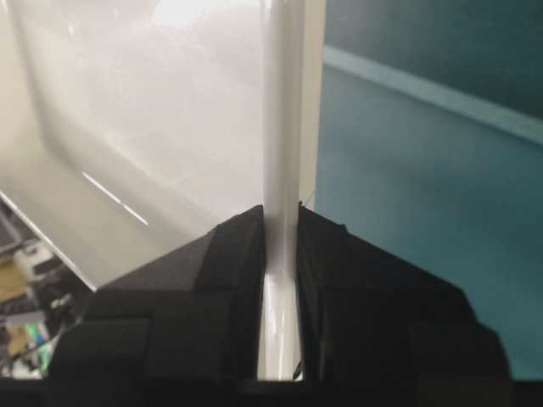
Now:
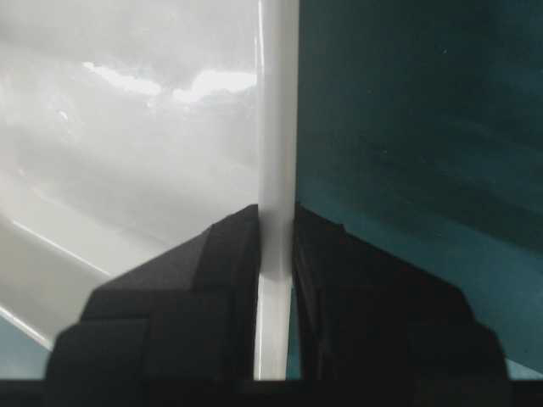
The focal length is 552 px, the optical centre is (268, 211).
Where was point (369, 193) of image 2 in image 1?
out of view
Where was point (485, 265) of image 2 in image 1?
out of view
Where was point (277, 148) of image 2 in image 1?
moved
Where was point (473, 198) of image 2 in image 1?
out of view
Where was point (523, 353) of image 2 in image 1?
out of view
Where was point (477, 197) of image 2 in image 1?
out of view
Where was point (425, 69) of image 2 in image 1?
out of view
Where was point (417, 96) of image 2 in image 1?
out of view
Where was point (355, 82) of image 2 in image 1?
out of view
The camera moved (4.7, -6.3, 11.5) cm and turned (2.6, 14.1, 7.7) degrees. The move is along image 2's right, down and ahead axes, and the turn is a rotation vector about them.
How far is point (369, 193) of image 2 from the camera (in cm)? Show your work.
Match in image 1: out of view, so can't triangulate
Depth ~ 16.6 cm
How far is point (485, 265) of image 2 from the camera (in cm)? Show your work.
Match in image 1: out of view, so can't triangulate
Depth ~ 15.4 cm
